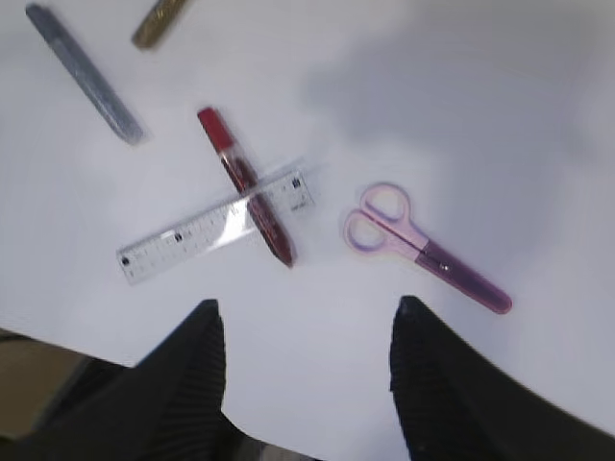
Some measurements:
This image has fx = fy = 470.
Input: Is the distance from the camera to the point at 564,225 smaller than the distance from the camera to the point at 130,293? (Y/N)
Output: Y
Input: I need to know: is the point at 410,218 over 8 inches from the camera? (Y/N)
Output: Y
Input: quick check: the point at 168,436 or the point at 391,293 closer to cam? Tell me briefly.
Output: It's the point at 168,436.
